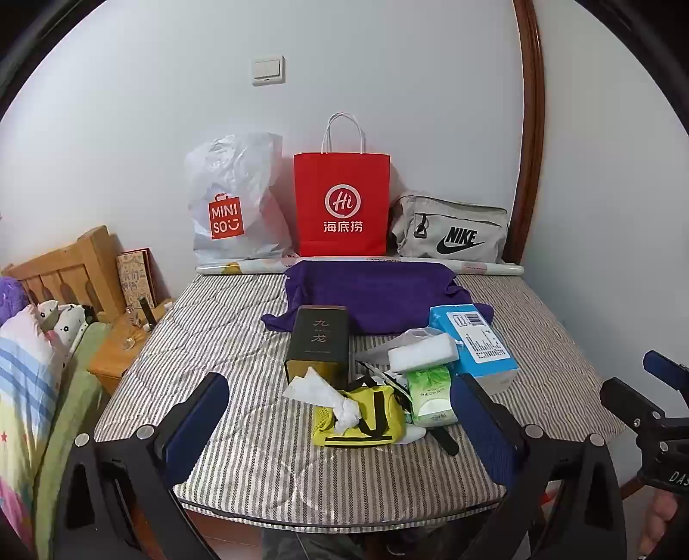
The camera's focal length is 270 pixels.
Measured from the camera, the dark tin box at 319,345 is 13 inches away.
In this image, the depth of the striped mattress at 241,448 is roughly 10 inches.
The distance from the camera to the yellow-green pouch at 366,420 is 11 inches.
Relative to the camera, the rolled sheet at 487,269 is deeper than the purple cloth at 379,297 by 4 inches.
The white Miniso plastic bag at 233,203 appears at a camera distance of 21 inches.
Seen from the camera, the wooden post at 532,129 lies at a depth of 21 inches.
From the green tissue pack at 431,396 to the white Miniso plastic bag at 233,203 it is 21 inches.
